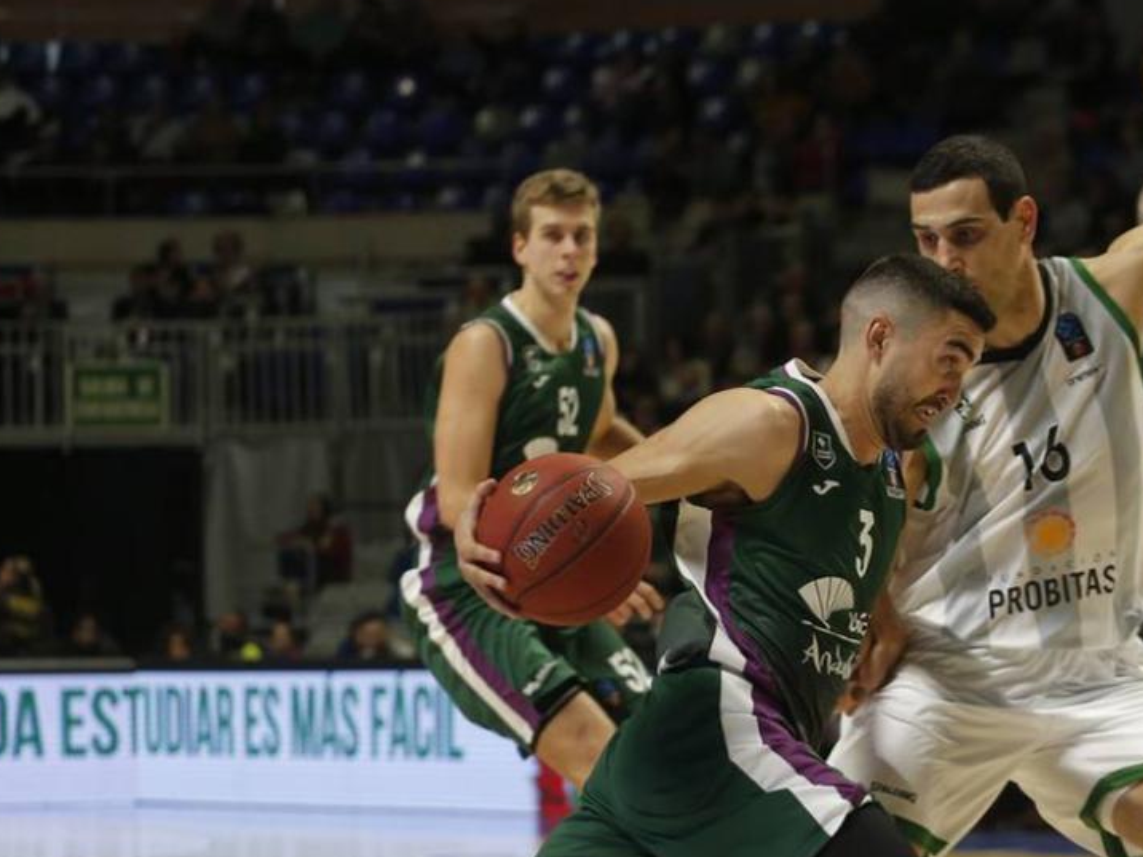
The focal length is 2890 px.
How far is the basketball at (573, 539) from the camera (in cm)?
478.1
